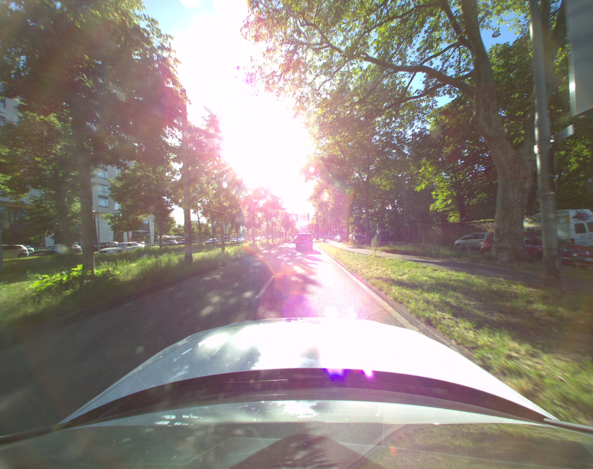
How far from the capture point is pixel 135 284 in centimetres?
618

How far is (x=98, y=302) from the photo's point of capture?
188 inches

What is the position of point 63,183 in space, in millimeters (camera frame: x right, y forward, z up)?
(-16503, 15450, 3431)

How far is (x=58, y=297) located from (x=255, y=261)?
8866mm

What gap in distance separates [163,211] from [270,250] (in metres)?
14.2

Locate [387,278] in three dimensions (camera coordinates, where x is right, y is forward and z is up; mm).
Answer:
(2599, 6603, -1334)

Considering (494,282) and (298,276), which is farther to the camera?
(298,276)

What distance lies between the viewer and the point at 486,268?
767 centimetres

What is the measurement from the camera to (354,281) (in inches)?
289

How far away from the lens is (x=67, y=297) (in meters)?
4.91

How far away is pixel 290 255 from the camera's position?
58.2 ft

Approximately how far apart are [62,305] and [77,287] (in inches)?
47.3

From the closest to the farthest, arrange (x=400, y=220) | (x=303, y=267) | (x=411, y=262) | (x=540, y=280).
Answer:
(x=540, y=280) → (x=411, y=262) → (x=303, y=267) → (x=400, y=220)

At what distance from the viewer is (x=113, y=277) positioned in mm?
5250

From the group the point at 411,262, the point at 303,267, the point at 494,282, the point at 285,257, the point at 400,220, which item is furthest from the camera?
the point at 400,220

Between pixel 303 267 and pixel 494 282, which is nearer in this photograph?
pixel 494 282

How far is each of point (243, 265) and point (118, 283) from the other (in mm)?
6314

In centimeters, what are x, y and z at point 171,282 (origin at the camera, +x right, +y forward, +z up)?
(-411, 704, -152)

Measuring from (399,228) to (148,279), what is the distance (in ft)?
142

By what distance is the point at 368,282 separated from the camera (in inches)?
259

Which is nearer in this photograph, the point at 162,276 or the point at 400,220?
the point at 162,276

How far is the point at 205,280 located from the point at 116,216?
3669cm

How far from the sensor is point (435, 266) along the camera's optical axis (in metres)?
8.20
